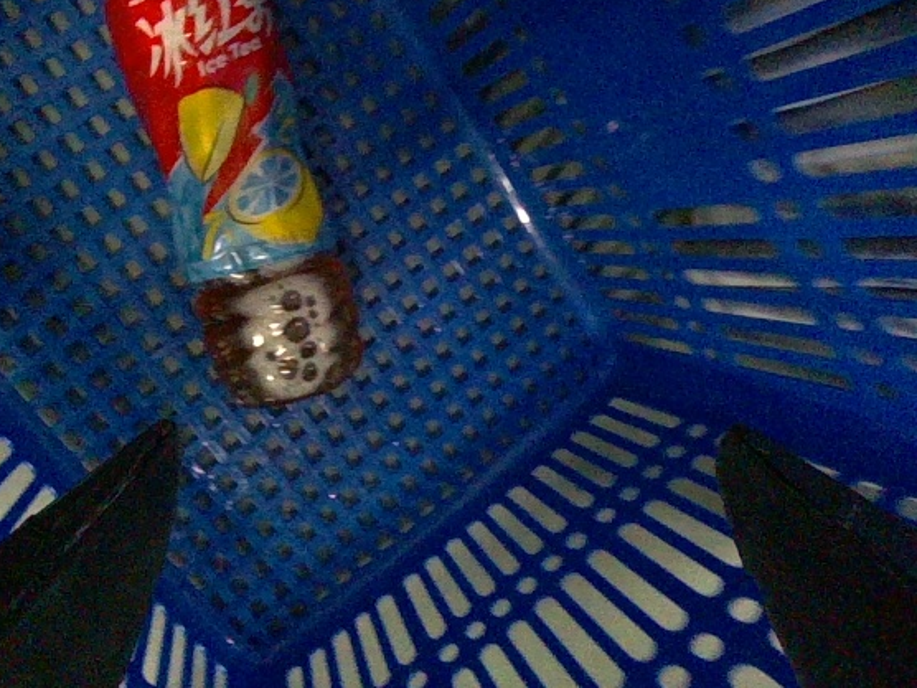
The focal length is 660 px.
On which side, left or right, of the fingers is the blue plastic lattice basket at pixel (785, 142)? right
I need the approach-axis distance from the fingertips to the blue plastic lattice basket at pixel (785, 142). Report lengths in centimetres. 11.3 cm
